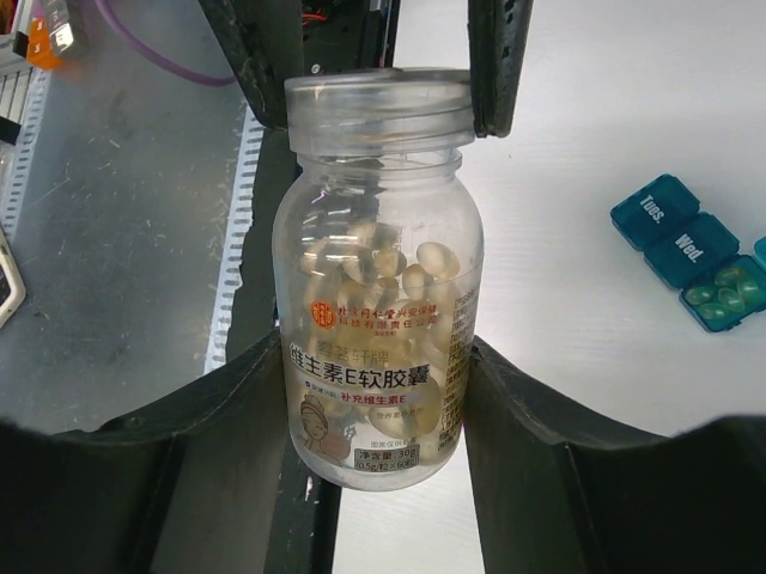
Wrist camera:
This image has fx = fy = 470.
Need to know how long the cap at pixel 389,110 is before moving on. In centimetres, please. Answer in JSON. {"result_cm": 3.5}
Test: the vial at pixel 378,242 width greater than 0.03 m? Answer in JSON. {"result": true}
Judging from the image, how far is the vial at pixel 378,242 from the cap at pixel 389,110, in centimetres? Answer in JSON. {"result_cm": 2.5}
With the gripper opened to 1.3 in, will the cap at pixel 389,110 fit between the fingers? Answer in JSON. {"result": true}
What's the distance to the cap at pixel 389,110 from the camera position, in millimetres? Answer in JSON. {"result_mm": 83}
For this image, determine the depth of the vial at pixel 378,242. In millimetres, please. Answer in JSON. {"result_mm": 94}
